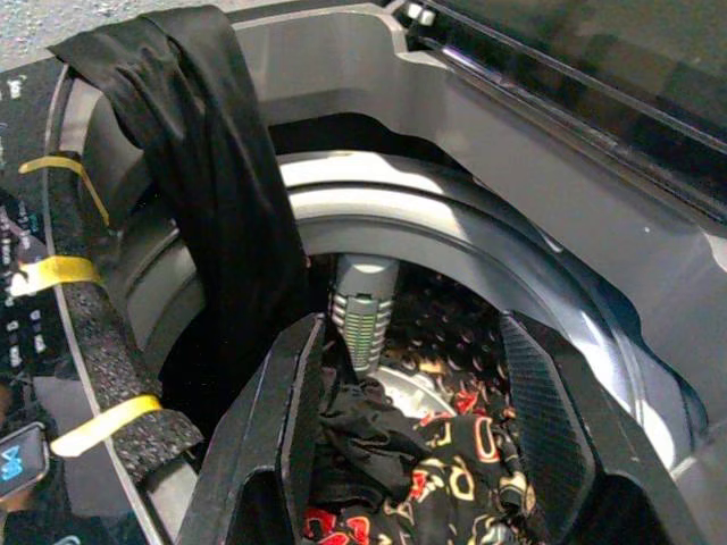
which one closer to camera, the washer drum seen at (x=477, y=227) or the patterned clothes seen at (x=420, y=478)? The washer drum
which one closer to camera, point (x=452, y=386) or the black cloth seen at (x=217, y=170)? The black cloth seen at (x=217, y=170)
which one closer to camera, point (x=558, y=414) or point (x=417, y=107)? Point (x=558, y=414)
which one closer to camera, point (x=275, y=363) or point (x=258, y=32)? Point (x=275, y=363)
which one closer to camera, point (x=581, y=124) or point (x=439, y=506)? Point (x=581, y=124)
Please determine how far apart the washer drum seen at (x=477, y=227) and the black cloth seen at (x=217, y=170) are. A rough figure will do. 24cm
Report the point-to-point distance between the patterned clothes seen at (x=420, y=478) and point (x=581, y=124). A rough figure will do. 41cm
